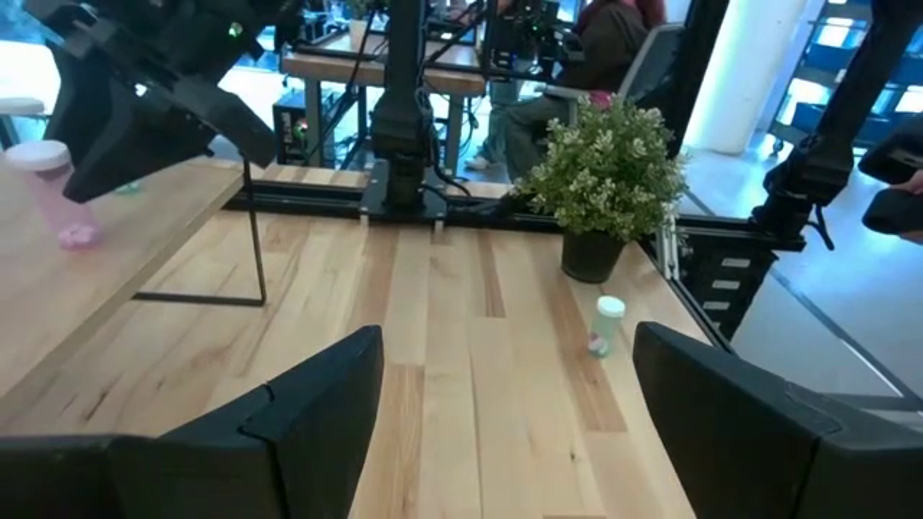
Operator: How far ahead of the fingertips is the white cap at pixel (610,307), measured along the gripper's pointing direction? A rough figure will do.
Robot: 32 cm
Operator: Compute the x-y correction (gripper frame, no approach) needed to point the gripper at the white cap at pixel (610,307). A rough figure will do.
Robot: 13 cm to the right, 14 cm down
